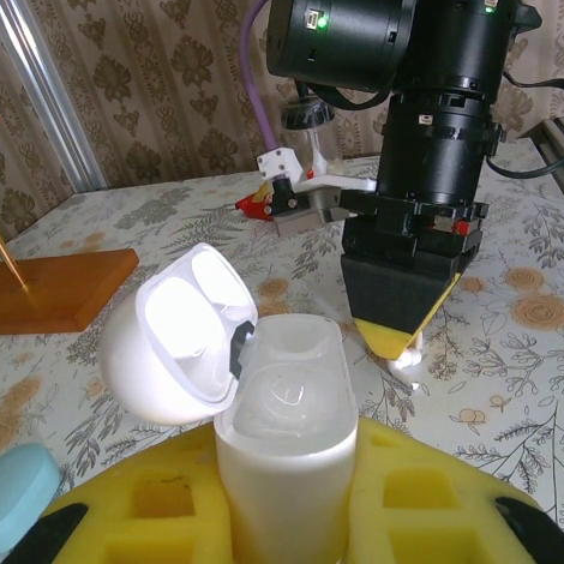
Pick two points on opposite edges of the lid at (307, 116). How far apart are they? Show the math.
Physical span ≈ 3.3 cm
Endpoints: (305, 98), (309, 129)
Apparent span = √((309 − 305)² + (129 − 98)²) = 31 px
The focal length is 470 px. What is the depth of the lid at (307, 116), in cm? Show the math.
Distance from the camera = focal length × physical span / apparent span = 470 × 3.3 / 31 = 50.0 cm
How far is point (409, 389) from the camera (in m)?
0.288
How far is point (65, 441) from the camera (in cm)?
31.4
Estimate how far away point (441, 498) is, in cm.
6.6
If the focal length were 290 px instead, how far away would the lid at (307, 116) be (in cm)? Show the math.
Distance from the camera = focal length × physical span / apparent span = 290 × 3.3 / 31 = 30.9 cm
